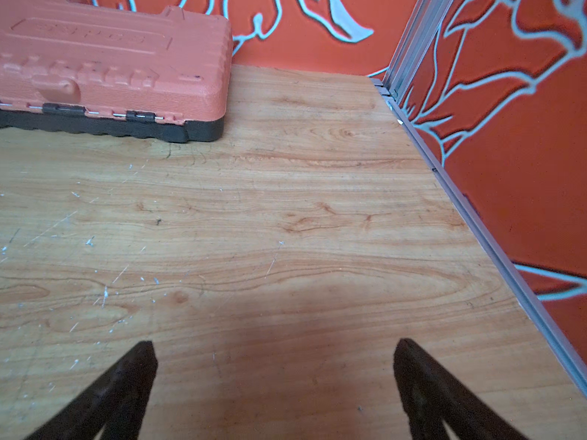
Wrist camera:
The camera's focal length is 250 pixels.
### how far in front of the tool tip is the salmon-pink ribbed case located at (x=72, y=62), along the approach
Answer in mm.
Close to 177 mm.

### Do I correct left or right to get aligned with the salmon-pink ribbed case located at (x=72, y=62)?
I'd say left.

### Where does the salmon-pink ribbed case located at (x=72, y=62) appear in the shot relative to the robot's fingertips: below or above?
The salmon-pink ribbed case located at (x=72, y=62) appears above the robot's fingertips in the shot.

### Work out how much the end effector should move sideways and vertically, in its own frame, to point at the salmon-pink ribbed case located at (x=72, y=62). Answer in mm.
Move the gripper 174 mm left and 99 mm up.

